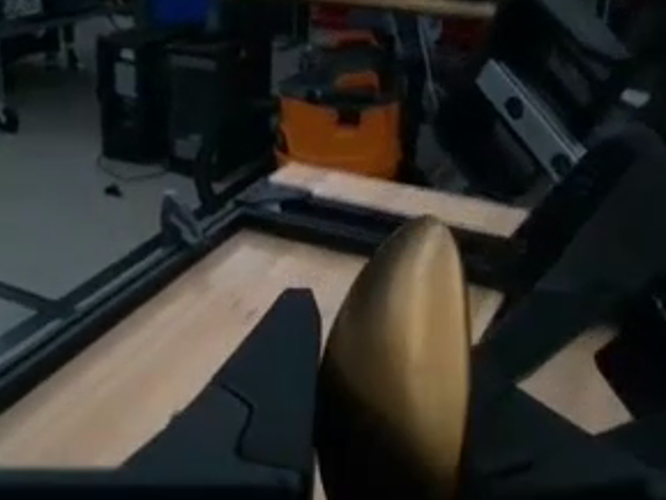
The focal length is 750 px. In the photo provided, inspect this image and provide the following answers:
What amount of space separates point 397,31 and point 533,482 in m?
3.075

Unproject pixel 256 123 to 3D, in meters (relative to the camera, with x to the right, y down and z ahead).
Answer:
(-0.316, -0.520, 3.027)

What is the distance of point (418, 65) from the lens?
9.927ft

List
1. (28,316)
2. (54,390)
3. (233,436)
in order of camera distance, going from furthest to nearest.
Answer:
1. (28,316)
2. (54,390)
3. (233,436)

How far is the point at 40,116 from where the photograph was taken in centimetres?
364.2

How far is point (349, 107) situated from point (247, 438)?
265.7 cm

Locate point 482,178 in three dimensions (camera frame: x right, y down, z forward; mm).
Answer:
(44, -21, 224)

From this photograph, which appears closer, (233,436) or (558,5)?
(233,436)

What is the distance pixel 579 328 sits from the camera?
0.153 meters

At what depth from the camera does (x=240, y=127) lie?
297.3 centimetres

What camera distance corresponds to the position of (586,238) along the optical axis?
162 mm

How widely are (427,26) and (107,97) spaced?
138.5 cm

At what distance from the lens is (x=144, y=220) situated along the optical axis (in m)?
2.689

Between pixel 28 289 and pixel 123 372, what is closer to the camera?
pixel 123 372

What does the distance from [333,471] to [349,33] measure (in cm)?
294.4

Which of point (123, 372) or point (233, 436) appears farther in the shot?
point (123, 372)

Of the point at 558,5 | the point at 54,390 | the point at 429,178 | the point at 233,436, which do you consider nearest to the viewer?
the point at 233,436

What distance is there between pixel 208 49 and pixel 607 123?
285.2 centimetres

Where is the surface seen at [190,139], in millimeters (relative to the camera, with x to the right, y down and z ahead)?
(-590, -455, 3019)

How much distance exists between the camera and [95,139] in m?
3.397

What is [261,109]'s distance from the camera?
9.895 feet

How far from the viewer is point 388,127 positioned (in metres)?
2.734

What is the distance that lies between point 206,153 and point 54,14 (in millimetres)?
1463
